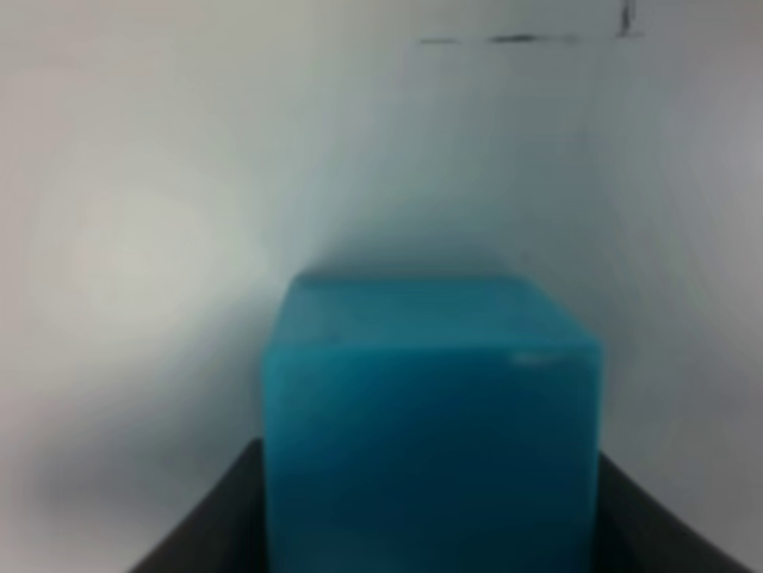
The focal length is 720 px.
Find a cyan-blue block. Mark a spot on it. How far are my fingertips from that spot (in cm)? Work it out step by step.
Where the fingertips would meet: at (406, 475), depth ≈ 12.0 cm
Cyan-blue block: at (429, 407), depth ≈ 9.2 cm
Ahead = object depth − fingertip depth = 9.2 − 12.0 = -2.8 cm
Right of the fingertips ≈ 0.2 cm
Down from the fingertips ≈ -1.6 cm
Total distance = √(ahead² + right² + down²) = √((-2.8)² + 0.2² + (-1.6)²) = 3.2 cm
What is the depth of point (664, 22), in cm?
11.4
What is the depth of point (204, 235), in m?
0.12
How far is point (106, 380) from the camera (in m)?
0.12
